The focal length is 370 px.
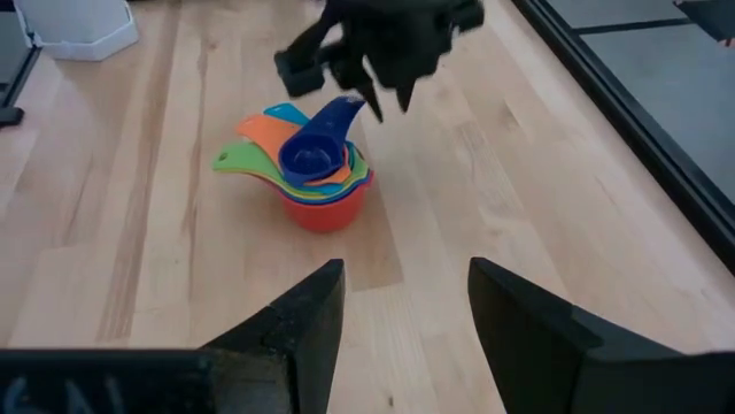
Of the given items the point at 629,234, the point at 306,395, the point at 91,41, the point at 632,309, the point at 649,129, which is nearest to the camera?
the point at 306,395

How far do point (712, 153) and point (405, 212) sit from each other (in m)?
1.976

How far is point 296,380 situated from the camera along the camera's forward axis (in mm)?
61

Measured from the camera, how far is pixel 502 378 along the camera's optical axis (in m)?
0.083

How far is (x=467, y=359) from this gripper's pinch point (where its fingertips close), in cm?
22.2

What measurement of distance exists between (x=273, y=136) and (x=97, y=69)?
0.344 m

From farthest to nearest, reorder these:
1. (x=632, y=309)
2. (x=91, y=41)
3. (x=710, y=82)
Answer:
(x=710, y=82)
(x=91, y=41)
(x=632, y=309)

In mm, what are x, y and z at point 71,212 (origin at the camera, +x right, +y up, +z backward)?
(-296, -4, -364)

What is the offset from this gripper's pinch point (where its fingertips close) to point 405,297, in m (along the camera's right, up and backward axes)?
(0.022, -0.059, -0.212)

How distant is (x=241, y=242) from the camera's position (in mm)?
348

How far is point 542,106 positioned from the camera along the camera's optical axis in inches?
18.26

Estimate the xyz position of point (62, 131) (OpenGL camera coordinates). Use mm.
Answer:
(-358, 89, -426)

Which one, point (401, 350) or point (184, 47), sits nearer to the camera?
point (401, 350)

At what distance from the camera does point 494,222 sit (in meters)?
0.366

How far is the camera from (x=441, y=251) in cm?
34.7

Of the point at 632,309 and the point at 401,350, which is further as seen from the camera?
the point at 632,309

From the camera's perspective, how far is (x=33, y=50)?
51.1 centimetres

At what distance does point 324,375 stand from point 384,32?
9.61 inches

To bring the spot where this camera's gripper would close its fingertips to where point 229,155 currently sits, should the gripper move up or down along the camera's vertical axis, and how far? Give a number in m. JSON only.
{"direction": "up", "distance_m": 0.066}

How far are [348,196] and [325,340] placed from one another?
0.240 meters

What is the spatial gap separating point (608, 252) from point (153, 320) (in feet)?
1.359

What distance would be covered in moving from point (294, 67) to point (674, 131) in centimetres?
206.4

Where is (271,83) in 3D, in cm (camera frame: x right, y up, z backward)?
(-12.6, 16.2, -48.0)

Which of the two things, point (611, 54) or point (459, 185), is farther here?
point (611, 54)

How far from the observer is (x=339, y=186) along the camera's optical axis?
1.006ft

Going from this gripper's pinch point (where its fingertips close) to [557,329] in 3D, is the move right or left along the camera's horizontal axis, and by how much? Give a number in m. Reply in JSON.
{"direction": "right", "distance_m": 0.022}

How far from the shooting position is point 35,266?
33.1 cm
